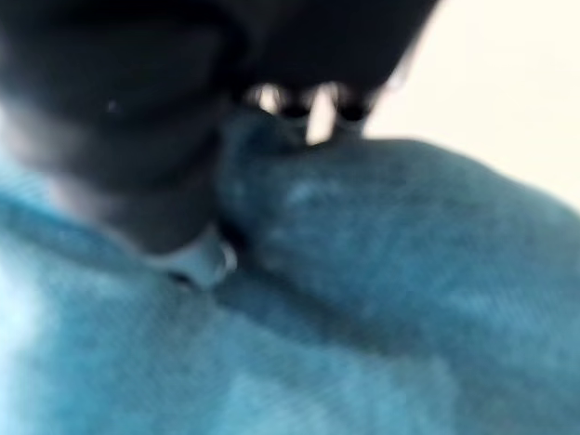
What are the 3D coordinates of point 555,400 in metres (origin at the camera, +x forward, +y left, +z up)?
(0.084, -0.076, -0.052)

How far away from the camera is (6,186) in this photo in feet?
0.246

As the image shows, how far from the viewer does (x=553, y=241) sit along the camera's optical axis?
0.088m

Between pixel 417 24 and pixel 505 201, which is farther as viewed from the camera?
pixel 505 201

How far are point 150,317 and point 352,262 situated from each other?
6.1cm

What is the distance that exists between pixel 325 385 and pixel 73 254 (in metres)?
0.080

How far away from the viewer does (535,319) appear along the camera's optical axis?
85 millimetres

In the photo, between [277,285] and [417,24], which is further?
[277,285]

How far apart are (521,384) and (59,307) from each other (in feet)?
0.437

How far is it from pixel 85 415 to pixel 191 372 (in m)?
0.029

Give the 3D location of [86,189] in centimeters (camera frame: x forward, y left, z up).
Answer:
(5.7, 4.1, 0.6)

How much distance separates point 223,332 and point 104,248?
43 mm

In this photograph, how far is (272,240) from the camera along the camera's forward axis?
9.3 cm

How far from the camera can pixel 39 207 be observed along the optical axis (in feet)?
0.251

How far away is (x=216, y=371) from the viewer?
85 mm

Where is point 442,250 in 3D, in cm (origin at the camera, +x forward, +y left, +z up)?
(8.8, -4.4, -1.0)

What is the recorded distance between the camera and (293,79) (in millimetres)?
73

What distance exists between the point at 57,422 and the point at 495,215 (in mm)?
134

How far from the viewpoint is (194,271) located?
8.0 centimetres

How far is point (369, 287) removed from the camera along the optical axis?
9.1 centimetres
